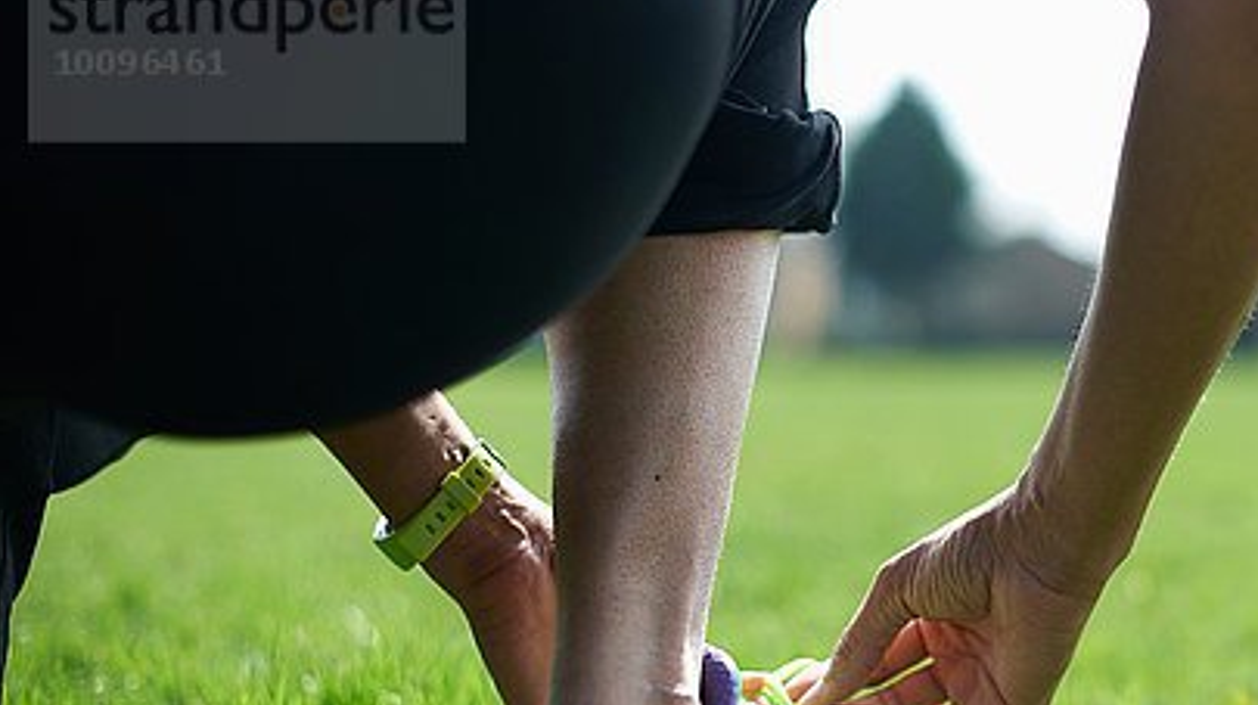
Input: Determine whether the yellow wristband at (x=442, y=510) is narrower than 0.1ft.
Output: yes
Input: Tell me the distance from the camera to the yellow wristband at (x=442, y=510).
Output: 4.2ft
